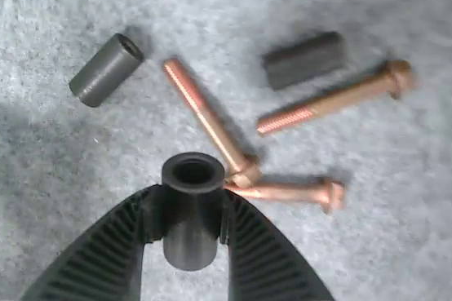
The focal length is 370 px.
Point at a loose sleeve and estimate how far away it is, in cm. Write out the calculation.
Location: (106, 69)
Edges: (78, 98), (133, 43)
Span in pixels = √((133 - 78)² + (98 - 43)²) = 78 px
Physical span ≈ 3.7 cm
Depth = focal length · physical span / span in pixels = 370 · 3.7 / 78 = 17.6 cm
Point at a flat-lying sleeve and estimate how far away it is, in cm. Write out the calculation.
Location: (303, 60)
Edges: (265, 73), (344, 46)
Span in pixels = √((344 - 265)² + (73 - 46)²) = 83 px
Physical span ≈ 3.6 cm
Depth = focal length · physical span / span in pixels = 370 · 3.6 / 83 = 16.0 cm
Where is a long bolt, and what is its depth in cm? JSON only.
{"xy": [205, 115], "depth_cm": 18.3}
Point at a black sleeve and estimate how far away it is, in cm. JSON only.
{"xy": [191, 227], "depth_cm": 11.7}
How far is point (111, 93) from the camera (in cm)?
17.9
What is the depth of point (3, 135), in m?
0.20
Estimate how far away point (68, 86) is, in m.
0.19
